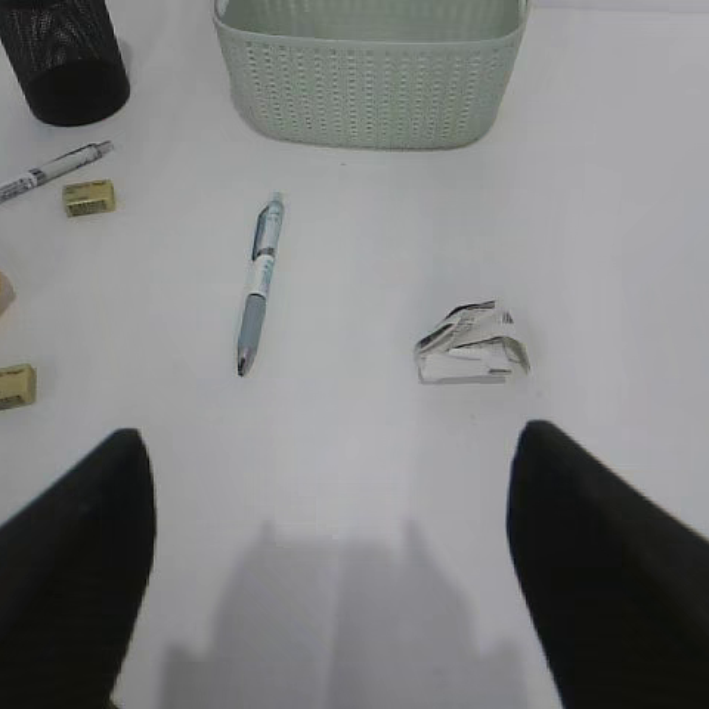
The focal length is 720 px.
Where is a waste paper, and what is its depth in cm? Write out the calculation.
Position in the image: (476, 344)
Edges: (414, 358), (517, 337)
Apparent size = sqrt((517 - 414)^2 + (358 - 337)^2) = 105 px
Actual size ≈ 5.7 cm
Distance from the camera = focal length * actual size / apparent size = 720 * 5.7 / 105 = 39.1 cm
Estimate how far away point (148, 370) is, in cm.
40.4
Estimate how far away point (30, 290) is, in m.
0.443
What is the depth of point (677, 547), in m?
0.082
